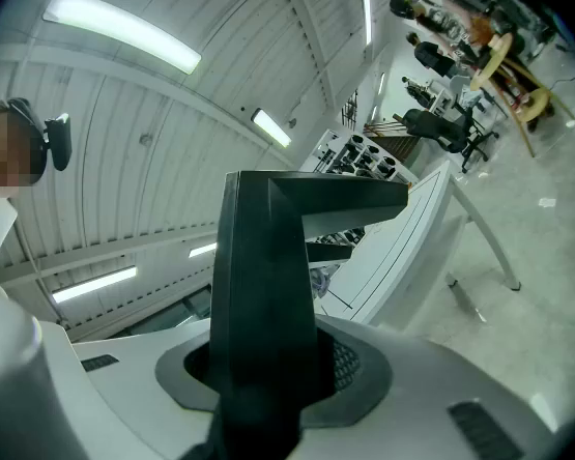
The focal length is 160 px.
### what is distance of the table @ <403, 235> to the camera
Approx. 0.48 m.

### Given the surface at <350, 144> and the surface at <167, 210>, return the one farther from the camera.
The surface at <350, 144>.

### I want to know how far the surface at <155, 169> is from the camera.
Approx. 1.45 m.

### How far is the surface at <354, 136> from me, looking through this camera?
Approx. 3.12 m.

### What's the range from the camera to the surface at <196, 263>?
Approx. 3.65 m.

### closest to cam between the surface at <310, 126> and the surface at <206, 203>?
The surface at <206, 203>.

